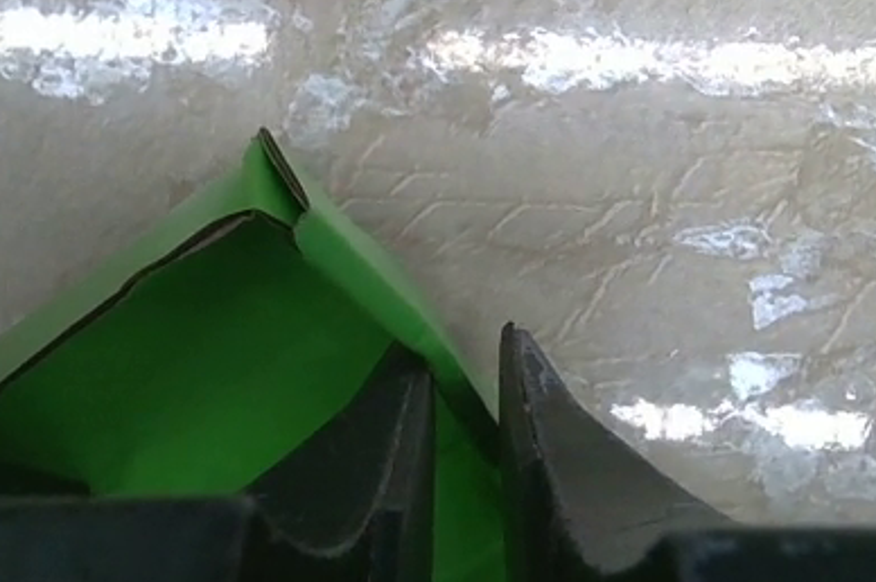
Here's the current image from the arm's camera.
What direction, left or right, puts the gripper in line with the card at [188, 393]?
left

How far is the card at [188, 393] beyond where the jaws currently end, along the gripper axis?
0.5 cm

